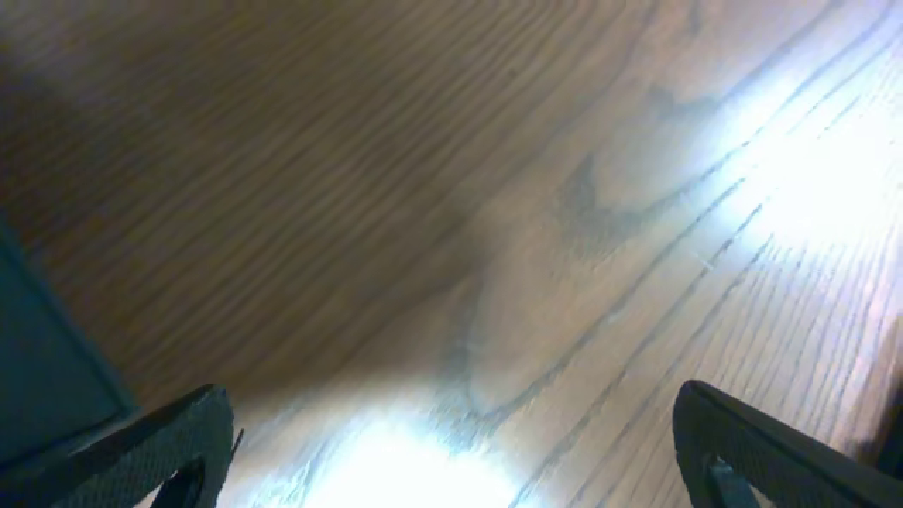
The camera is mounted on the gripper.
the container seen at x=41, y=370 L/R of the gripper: left
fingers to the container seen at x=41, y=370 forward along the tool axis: 33 mm
